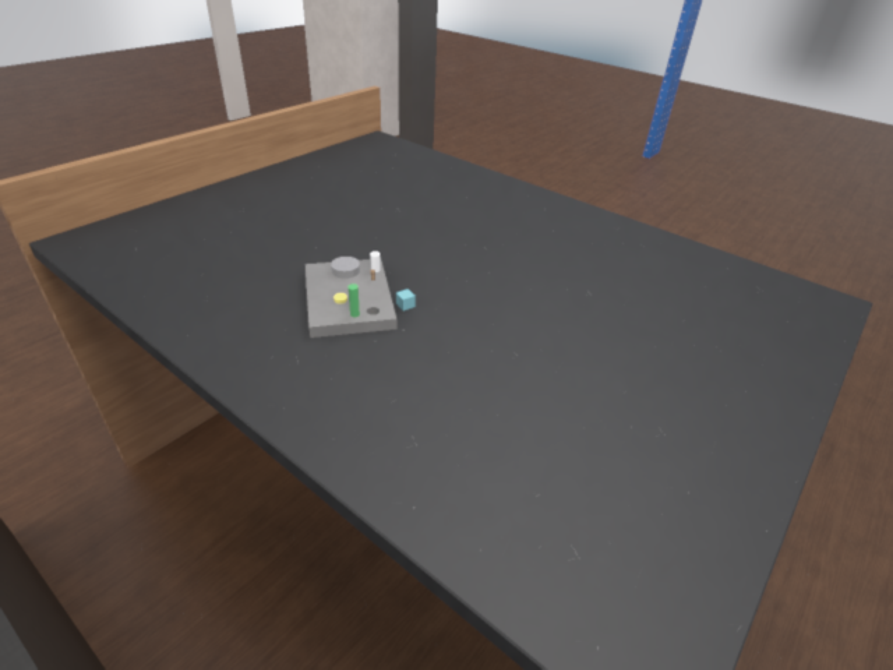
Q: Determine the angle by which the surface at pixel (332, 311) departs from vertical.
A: Roughly 90 degrees
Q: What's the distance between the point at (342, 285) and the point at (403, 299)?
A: Roughly 4.1 inches
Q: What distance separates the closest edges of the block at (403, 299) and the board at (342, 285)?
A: Roughly 0.4 inches
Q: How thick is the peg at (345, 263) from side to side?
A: Roughly 1.8 inches
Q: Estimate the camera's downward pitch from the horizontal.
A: Roughly 38 degrees
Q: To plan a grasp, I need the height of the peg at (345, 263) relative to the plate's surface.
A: Roughly 0.5 inches
